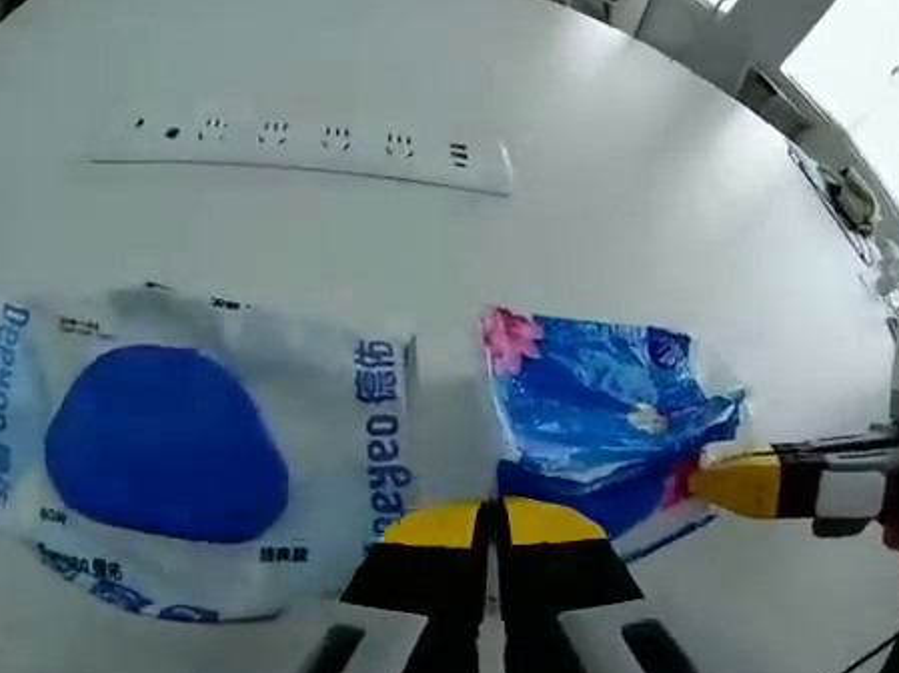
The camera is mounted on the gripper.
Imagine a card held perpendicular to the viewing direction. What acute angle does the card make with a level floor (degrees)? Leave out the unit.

32

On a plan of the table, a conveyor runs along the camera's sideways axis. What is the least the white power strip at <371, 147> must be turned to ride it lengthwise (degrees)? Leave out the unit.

7

